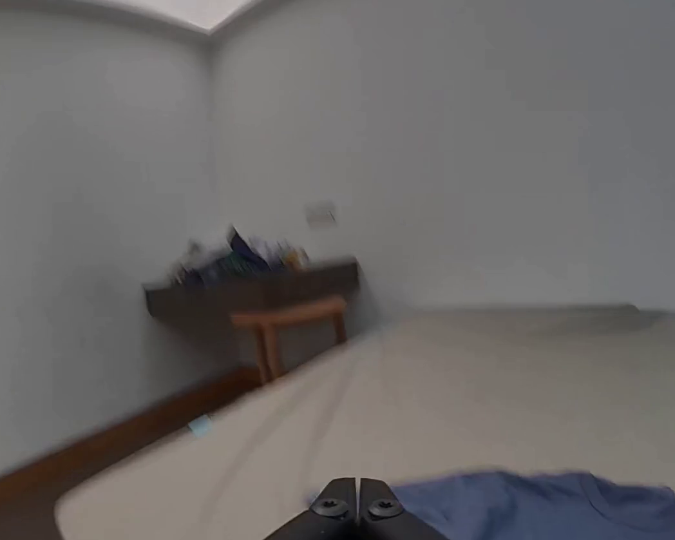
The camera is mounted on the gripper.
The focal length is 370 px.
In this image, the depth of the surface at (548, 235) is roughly 1259 mm.
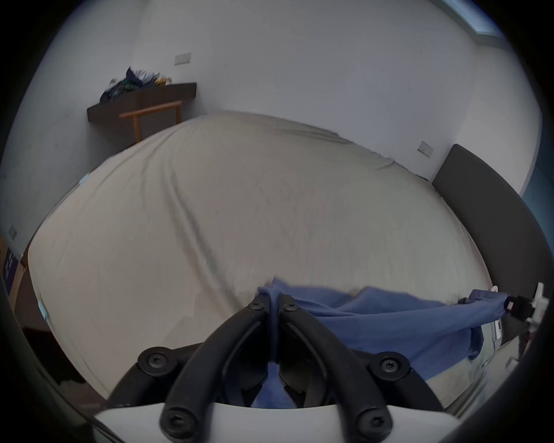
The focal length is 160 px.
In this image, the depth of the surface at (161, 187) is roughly 315 mm.
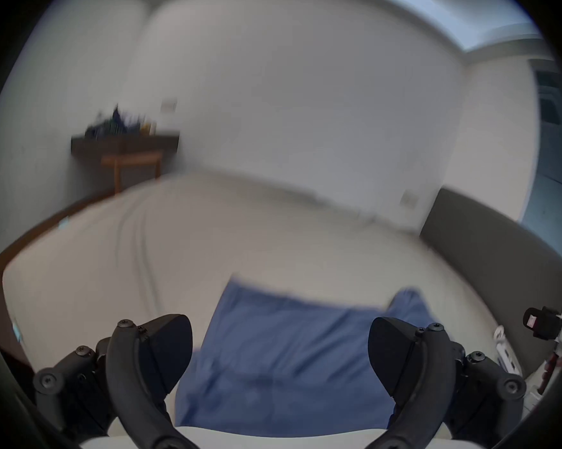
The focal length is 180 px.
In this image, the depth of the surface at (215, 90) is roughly 1096 mm.
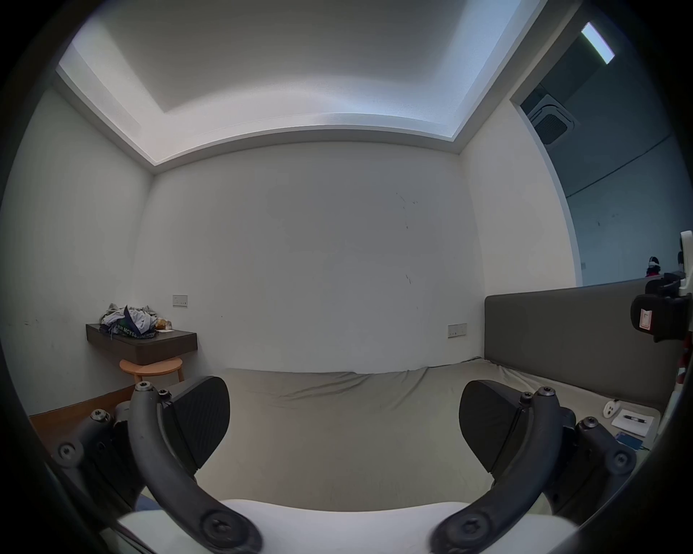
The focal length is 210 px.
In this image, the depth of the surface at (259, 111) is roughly 1383 mm.
